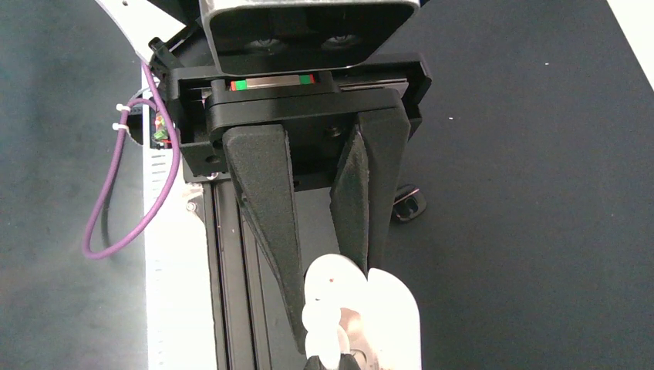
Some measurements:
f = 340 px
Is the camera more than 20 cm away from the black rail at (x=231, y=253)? yes
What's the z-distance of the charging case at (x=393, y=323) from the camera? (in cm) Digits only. 11.8
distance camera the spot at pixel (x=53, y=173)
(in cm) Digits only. 40.0
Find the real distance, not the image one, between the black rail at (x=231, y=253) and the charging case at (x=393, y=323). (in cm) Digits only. 31.3
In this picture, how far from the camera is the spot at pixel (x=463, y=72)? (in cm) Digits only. 53.9
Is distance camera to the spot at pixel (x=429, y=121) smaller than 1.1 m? yes
